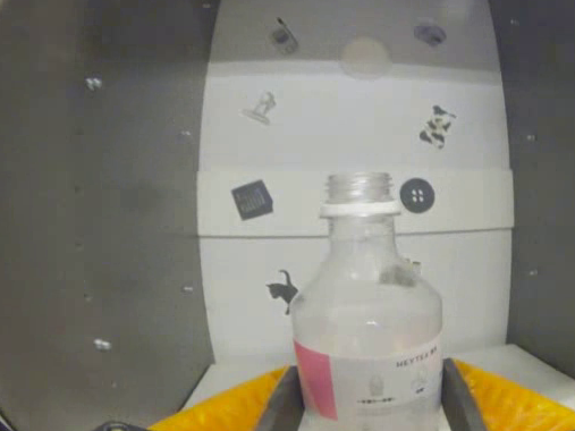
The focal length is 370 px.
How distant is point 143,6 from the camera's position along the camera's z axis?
21.2 cm

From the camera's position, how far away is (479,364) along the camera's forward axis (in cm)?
32.6

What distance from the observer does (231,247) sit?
390 millimetres

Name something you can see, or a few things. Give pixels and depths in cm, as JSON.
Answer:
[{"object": "stickered white back panel", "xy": [352, 112], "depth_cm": 38.3}]

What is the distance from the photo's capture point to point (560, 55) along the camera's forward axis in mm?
241

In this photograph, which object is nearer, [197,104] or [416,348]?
[416,348]

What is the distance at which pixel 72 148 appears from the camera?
16.9 centimetres

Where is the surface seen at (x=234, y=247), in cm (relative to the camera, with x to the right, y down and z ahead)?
(-5.9, 4.0, 38.9)

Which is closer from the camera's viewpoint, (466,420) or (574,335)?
(466,420)

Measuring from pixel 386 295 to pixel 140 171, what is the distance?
213mm

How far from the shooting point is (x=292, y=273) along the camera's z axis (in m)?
0.384

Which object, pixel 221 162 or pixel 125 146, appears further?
pixel 221 162

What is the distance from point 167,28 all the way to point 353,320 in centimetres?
29.4

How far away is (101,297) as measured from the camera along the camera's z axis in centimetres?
19.5

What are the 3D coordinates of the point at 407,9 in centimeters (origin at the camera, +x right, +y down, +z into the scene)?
(14.3, -30.5, 38.2)

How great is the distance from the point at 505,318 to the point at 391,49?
1.324ft

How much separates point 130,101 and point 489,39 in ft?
1.427

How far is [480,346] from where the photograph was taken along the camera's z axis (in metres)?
0.369
